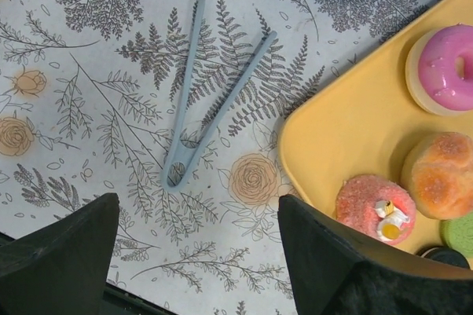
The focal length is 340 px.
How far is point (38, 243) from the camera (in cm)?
8.9
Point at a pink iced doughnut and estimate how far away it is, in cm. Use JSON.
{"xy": [447, 93], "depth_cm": 24.8}
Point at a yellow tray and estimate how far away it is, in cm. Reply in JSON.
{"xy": [352, 133], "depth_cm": 26.7}
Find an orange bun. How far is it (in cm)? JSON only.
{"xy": [447, 170], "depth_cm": 24.0}
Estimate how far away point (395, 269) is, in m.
0.07
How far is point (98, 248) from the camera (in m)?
0.12
